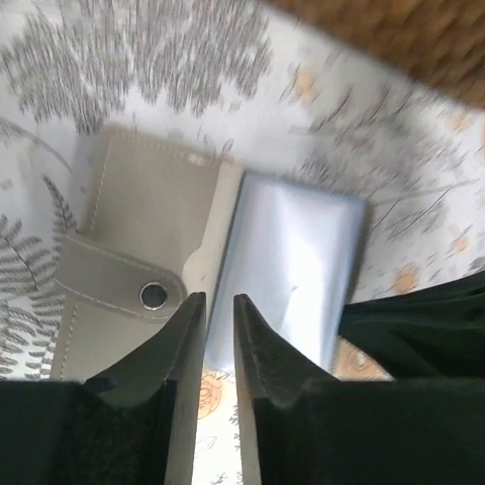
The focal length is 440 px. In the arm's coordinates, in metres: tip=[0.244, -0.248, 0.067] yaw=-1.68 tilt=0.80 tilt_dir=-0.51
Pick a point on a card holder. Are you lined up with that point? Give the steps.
Card holder: pixel (142, 255)
Where the gripper would land if lowered straight down: (174, 269)
Offset right in the picture ≈ -0.014 m
Offset up in the picture ≈ 0.007 m
Picture right, in the arm's axes = (cos(yaw), sin(yaw)) = (cos(-1.68), sin(-1.68)) = (-0.109, -0.994)
Picture up, in the arm's axes = (-sin(yaw), cos(yaw)) = (0.994, -0.109)
Move = offset right · picture right + offset up · picture up = -0.014 · (-0.109, -0.994) + 0.007 · (0.994, -0.109) = (0.008, 0.013) m
Target = tip + move = (0.244, -0.248) + (0.008, 0.013) = (0.252, -0.235) m
Distance to move = √(0.008² + 0.013²) = 0.015 m
Lined up (within 0.02 m)? 0.015 < 0.02, so yes
